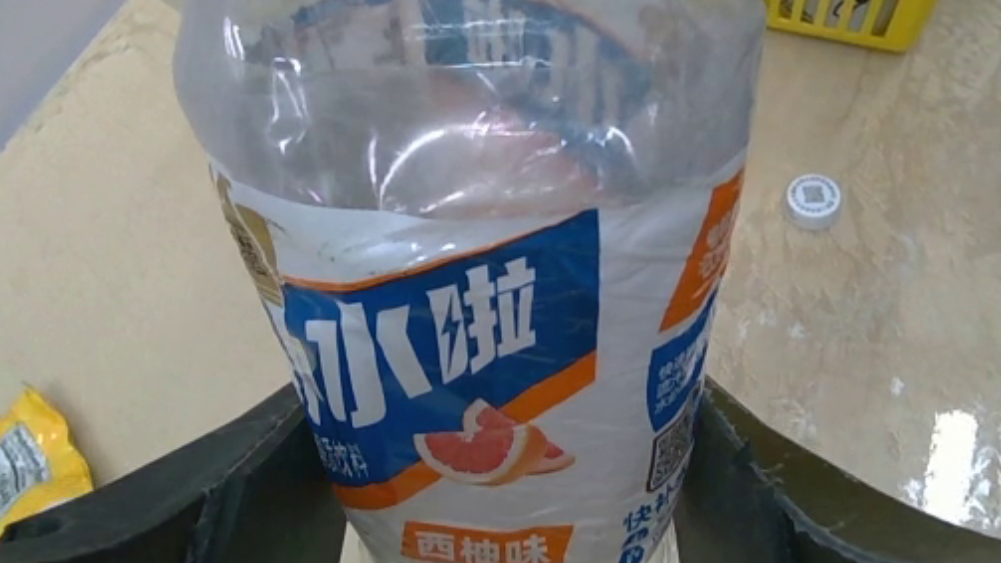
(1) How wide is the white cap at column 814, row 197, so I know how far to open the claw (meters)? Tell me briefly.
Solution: It's about 0.030 m across.
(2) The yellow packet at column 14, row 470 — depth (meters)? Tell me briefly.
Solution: Maybe 0.415 m.
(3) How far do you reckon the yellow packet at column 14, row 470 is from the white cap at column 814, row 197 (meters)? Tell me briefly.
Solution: Around 0.462 m.
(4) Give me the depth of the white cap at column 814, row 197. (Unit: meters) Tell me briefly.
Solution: About 0.432 m from the camera.
